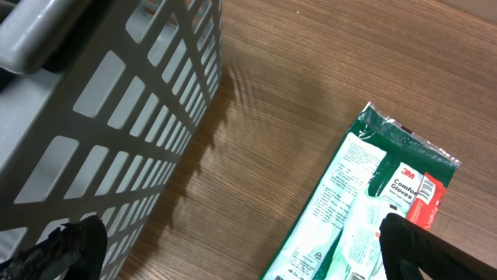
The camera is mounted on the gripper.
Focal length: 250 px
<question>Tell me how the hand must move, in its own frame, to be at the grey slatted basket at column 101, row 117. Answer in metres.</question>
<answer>Move the gripper 0.073 metres to the left, 0.028 metres up and 0.046 metres forward.</answer>
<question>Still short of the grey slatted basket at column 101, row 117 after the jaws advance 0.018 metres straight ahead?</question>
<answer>Yes</answer>
